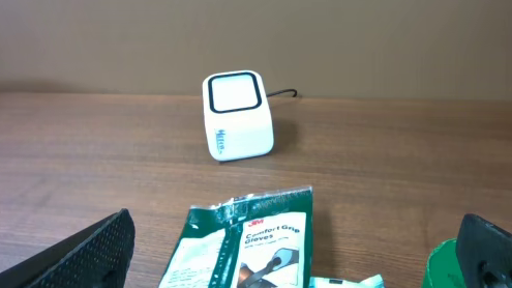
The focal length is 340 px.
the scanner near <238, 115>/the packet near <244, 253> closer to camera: packet
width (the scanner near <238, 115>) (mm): 88
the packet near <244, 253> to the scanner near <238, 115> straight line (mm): 205
